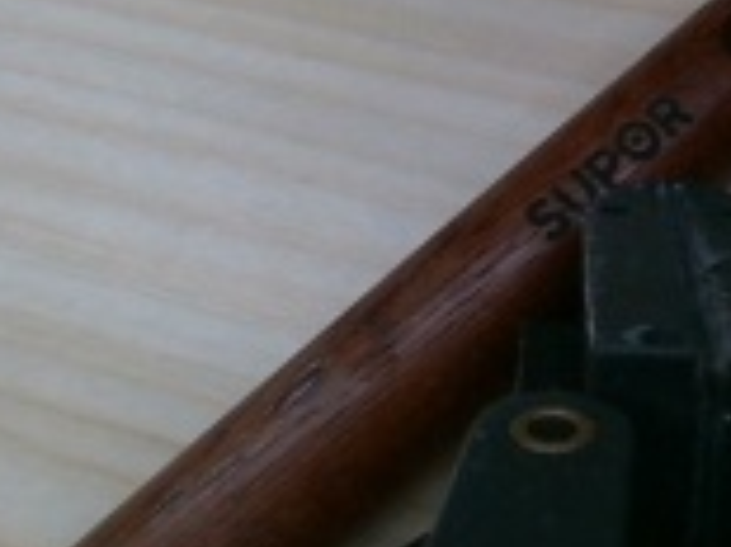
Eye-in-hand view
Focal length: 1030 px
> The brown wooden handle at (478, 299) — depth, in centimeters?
9.1 centimetres
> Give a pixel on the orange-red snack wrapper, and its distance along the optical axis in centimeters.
The camera can't see the orange-red snack wrapper from here.
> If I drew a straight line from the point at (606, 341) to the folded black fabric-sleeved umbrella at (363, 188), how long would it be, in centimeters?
I can't see the folded black fabric-sleeved umbrella here.
